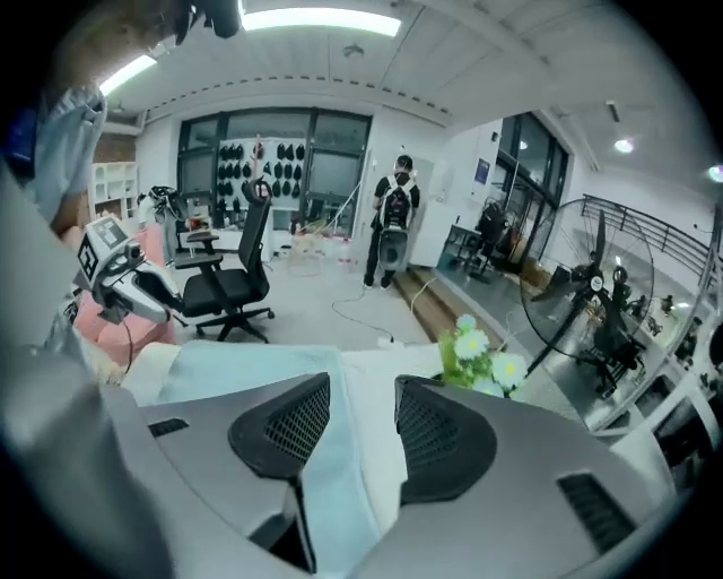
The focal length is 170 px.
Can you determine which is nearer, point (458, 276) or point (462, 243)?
point (458, 276)

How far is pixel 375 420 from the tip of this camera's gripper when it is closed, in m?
0.181

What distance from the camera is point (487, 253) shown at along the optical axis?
3.193 meters

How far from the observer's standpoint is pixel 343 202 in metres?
2.730

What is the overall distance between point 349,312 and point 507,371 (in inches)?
63.73

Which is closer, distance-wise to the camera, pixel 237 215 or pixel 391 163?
pixel 391 163

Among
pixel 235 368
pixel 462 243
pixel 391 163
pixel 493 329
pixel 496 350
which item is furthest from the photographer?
pixel 462 243

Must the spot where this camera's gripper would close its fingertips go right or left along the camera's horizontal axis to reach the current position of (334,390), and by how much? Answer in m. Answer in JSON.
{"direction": "left", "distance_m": 0.038}

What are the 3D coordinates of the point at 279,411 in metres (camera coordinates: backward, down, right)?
(-0.066, 0.055, -0.039)

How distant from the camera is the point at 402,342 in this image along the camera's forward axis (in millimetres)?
1458

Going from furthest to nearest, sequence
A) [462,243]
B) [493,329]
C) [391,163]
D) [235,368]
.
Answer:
[462,243], [391,163], [493,329], [235,368]

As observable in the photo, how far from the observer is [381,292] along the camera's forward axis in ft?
7.242

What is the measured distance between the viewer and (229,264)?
7.528 feet

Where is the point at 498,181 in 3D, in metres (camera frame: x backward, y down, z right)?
(-2.867, -2.563, 3.118)

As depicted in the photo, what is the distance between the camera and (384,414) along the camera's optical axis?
231mm

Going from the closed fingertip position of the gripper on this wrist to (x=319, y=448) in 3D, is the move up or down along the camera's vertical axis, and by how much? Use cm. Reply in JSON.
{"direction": "down", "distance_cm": 14.9}

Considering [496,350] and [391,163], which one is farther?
[391,163]

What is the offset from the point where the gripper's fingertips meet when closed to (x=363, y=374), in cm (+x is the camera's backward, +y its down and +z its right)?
(-18.4, 9.4, 0.8)

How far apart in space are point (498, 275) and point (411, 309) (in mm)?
2986

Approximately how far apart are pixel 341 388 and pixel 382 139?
3.109m

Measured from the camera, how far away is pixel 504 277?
3296 mm

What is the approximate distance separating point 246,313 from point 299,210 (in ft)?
7.120

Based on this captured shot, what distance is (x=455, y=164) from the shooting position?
2.315 meters

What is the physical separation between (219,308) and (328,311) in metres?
0.988

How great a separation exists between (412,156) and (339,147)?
1.272 meters

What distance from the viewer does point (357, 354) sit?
1.081 ft

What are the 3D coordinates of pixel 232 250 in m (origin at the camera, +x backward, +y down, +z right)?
(-2.664, -0.795, -2.414)
